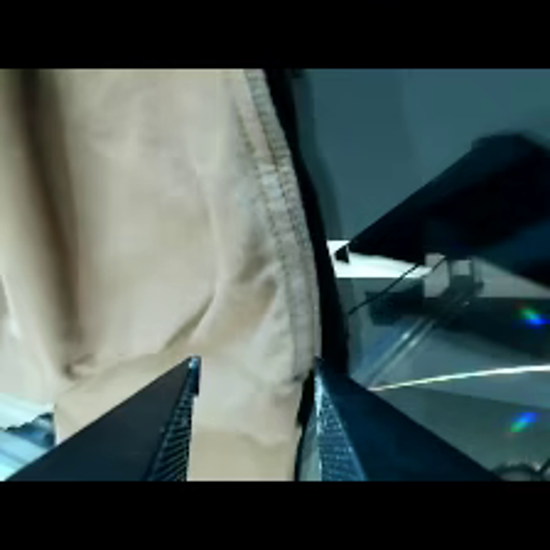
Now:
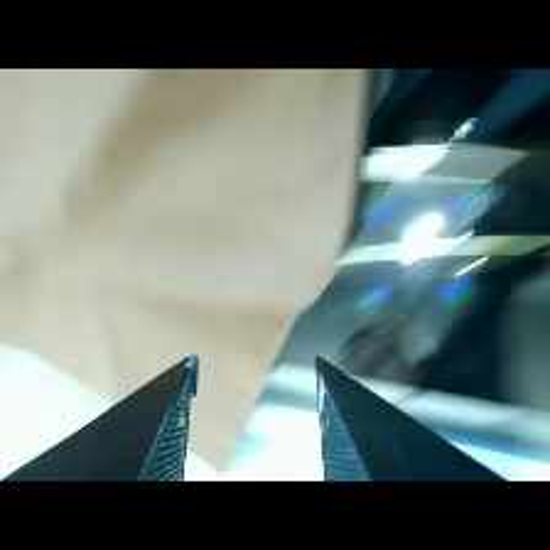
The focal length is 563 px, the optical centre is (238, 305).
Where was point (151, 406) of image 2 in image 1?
on the gripper
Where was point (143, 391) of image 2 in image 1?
on the gripper
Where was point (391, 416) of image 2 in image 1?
on the gripper
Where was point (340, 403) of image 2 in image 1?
on the gripper
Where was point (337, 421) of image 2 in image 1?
on the gripper
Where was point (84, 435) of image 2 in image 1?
on the gripper
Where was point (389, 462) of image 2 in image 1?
on the gripper
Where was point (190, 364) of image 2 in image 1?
on the gripper
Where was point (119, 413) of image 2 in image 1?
on the gripper
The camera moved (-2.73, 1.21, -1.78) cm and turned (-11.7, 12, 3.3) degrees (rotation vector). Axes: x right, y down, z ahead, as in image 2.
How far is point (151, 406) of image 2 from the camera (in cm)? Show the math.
Same point in image 1: it moves with the camera, so can't triangulate
Estimated depth: about 12.9 cm
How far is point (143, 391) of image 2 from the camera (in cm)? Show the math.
Same point in image 1: it moves with the camera, so can't triangulate
Estimated depth: about 13.8 cm
